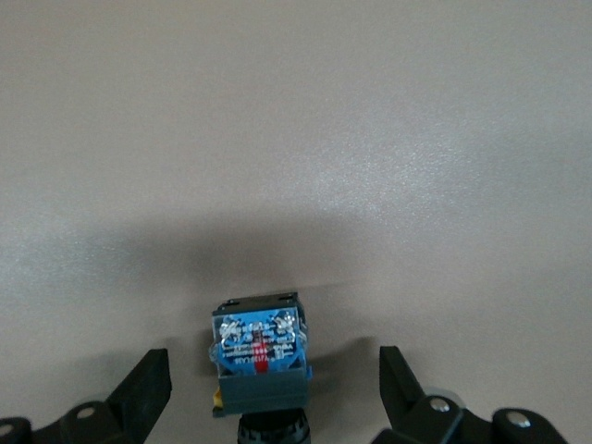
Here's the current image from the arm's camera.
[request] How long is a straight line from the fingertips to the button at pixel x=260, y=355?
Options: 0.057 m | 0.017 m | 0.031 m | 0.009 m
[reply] 0.031 m
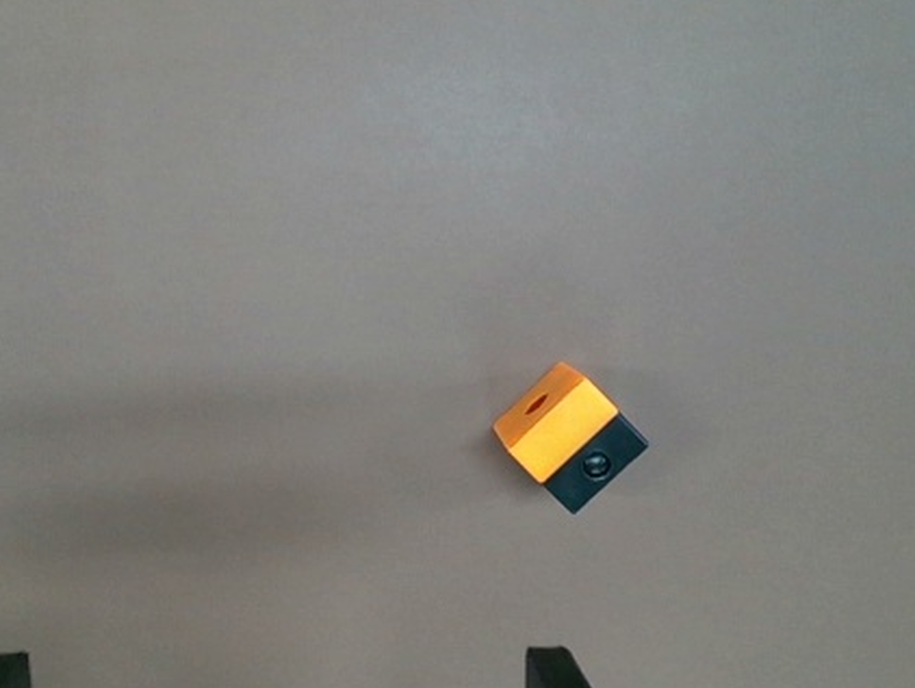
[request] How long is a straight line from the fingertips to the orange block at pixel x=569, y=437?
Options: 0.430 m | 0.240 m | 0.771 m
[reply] 0.430 m
